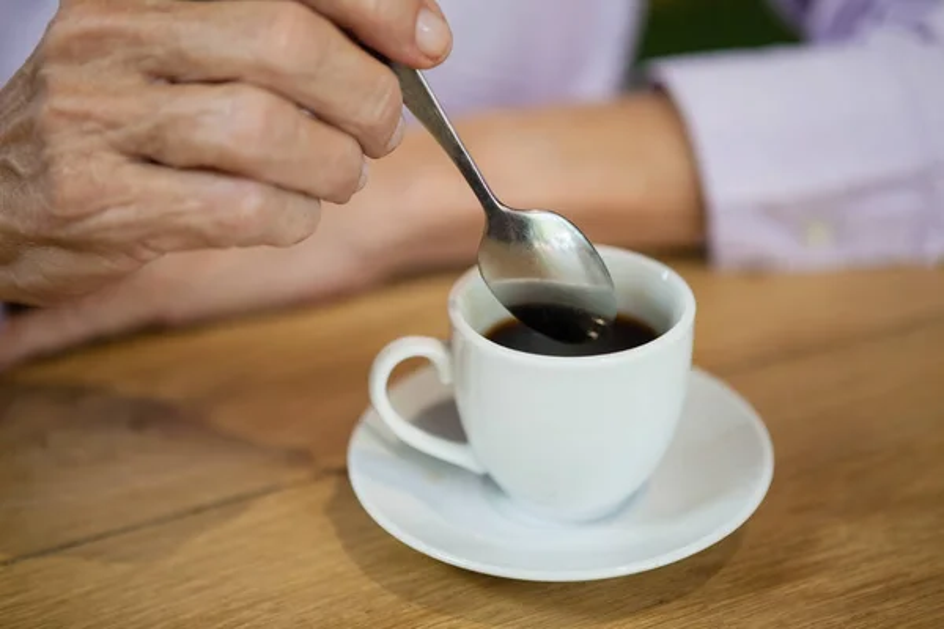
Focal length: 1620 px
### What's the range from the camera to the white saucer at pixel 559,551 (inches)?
17

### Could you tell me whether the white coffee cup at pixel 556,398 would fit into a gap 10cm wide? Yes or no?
Yes.

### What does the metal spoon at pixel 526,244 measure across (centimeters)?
3

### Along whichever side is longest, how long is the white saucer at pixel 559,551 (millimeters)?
115

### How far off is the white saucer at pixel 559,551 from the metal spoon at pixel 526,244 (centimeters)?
9

